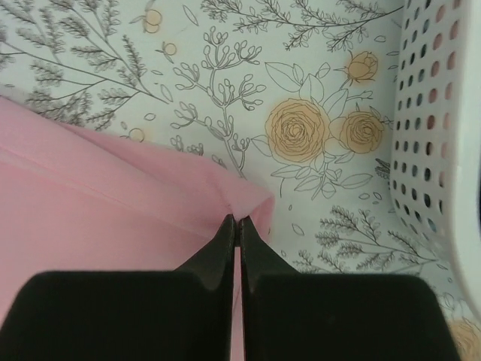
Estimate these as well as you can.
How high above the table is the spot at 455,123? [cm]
~8.7 cm.
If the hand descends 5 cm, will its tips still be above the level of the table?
No.
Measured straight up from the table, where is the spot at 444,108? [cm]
~6.8 cm.
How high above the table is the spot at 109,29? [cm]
~0.0 cm.
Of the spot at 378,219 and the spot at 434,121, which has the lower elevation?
The spot at 378,219.
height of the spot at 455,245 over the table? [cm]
~8.7 cm.
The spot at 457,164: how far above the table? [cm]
~8.8 cm.
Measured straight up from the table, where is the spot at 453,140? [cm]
~8.7 cm.
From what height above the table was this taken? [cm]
~18.1 cm.
